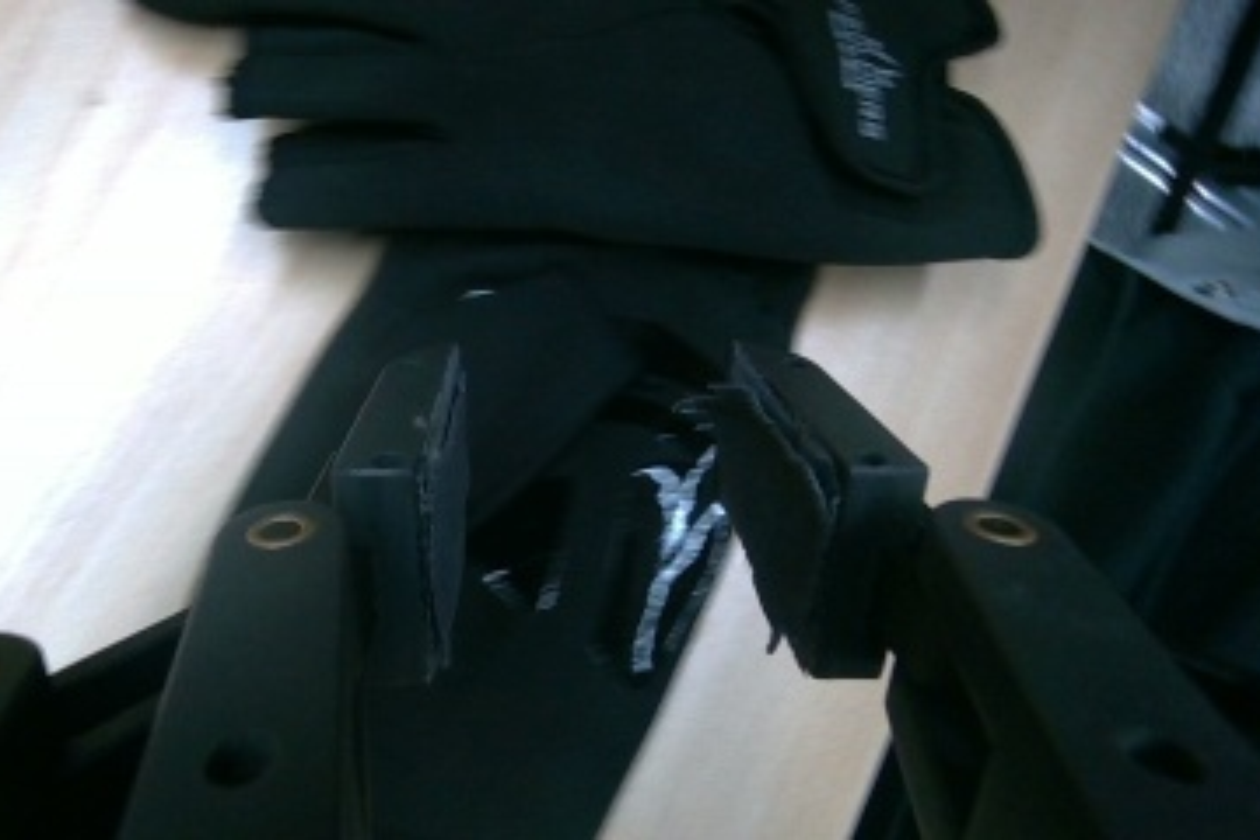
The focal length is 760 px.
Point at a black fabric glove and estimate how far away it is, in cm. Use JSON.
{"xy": [621, 134], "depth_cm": 17.4}
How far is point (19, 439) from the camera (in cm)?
15.7
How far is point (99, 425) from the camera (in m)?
0.161
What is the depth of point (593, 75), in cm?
17.3
